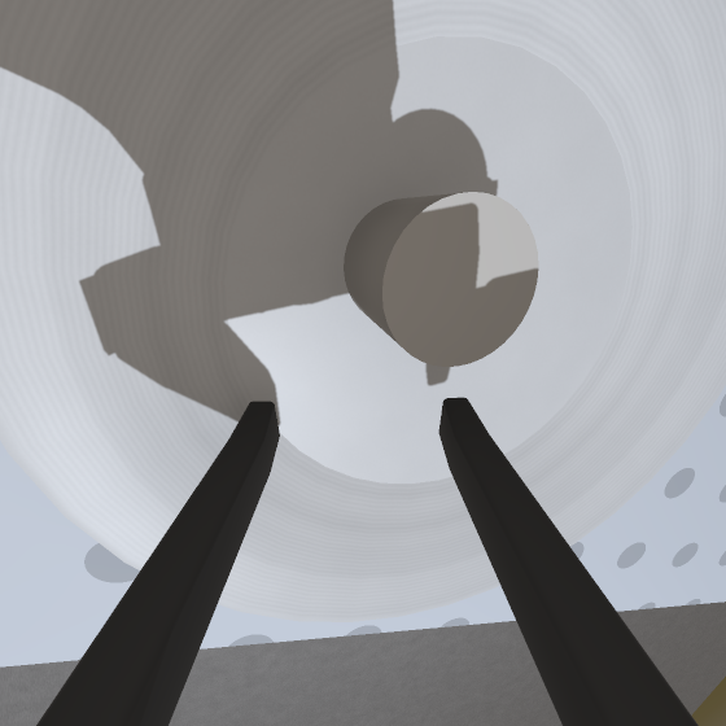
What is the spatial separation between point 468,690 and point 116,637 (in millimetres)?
2729

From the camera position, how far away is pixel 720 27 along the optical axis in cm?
10.6

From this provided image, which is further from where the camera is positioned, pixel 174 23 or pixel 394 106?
pixel 394 106

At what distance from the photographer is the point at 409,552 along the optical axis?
15.7 cm

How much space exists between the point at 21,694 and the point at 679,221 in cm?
201.1

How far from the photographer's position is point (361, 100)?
0.321 feet

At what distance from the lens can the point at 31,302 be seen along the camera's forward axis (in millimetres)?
83

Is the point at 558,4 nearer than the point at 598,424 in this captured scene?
Yes

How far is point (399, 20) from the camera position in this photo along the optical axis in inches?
3.64

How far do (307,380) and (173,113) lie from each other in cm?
7.9

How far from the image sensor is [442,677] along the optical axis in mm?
1899

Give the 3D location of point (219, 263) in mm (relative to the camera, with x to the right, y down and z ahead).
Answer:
(-41, -28, 103)

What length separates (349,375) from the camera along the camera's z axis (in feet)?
0.419

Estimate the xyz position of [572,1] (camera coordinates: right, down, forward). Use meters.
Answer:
(0.057, -0.099, 0.100)

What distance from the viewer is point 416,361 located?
0.133 meters

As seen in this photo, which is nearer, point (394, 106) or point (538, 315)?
point (394, 106)

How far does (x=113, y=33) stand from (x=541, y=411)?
17.8 cm
